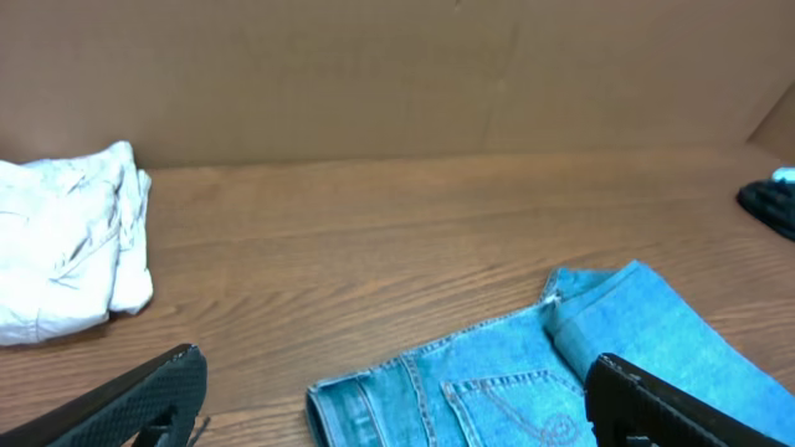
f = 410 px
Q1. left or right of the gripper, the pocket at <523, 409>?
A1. right

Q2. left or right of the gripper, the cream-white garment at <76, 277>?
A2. left

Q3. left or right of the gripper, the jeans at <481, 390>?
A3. right

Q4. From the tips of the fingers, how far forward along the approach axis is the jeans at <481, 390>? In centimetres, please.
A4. 18.6 centimetres

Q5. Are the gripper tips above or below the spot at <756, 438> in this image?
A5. above

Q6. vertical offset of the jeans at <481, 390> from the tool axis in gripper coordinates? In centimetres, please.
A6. 21.7 centimetres down

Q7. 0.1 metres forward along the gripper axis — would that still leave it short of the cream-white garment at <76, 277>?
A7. yes

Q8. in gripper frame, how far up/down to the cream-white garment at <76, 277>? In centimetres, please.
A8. 13.1 centimetres down

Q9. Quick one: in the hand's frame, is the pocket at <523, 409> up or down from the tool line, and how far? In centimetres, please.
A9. 23.1 centimetres down

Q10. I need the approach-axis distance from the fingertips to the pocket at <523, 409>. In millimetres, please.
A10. 177 millimetres

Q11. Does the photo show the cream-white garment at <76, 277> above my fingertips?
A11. yes

